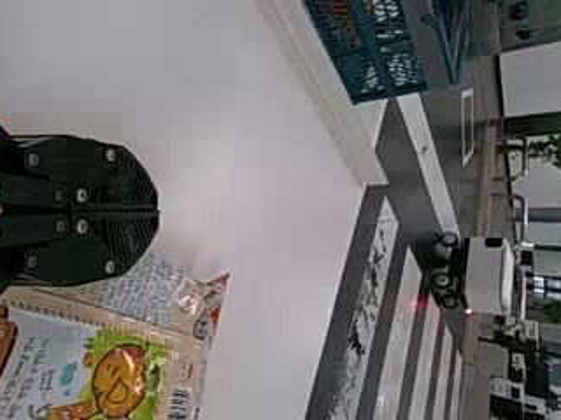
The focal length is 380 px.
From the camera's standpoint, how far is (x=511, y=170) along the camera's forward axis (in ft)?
26.51

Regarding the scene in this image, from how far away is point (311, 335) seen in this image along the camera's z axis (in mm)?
517

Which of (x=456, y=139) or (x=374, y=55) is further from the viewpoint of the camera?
(x=456, y=139)

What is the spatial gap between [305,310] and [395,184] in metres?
2.80

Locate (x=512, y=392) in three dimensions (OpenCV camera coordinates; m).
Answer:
(4.526, 3.577, 7.433)

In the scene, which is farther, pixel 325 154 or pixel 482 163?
pixel 482 163

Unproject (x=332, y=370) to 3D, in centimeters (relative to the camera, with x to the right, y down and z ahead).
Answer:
(29.8, 92.9, 220.6)

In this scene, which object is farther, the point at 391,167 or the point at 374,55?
the point at 391,167

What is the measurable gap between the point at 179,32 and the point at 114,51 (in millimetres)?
72

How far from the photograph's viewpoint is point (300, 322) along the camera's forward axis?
49.6 cm

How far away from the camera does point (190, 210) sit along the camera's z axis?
1.143ft

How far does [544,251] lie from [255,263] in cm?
1537.7

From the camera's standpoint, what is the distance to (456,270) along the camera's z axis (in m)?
4.14

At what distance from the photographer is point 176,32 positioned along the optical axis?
332mm

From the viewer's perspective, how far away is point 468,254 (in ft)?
13.44

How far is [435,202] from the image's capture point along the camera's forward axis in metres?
4.26

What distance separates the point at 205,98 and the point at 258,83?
0.09m

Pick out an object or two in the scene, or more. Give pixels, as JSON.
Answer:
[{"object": "printed bag", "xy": [109, 368]}]
